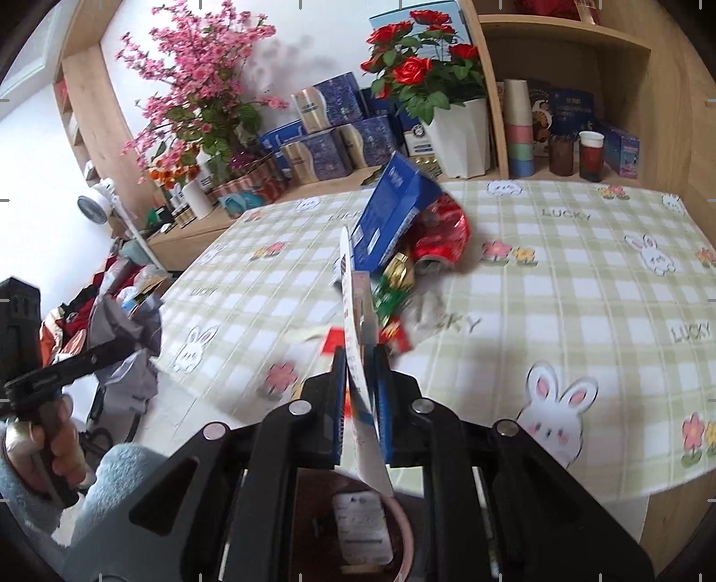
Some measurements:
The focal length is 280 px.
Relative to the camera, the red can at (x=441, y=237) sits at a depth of 31.3 cm.
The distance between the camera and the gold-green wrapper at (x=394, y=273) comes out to 30.3 cm.
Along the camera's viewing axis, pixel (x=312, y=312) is 36.0 cm out.
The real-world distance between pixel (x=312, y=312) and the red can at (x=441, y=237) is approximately 19.0 cm.
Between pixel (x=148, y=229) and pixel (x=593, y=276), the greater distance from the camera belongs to pixel (x=148, y=229).
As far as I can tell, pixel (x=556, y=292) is 25.8 cm from the camera.
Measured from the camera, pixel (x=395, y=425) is 7.3 cm away.
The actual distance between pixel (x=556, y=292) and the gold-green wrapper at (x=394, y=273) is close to 19.4 cm.
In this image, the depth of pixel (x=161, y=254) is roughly 143.1 cm.
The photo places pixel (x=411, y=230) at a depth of 33.7 cm.
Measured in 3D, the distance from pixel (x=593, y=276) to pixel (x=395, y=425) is 33.5 cm.
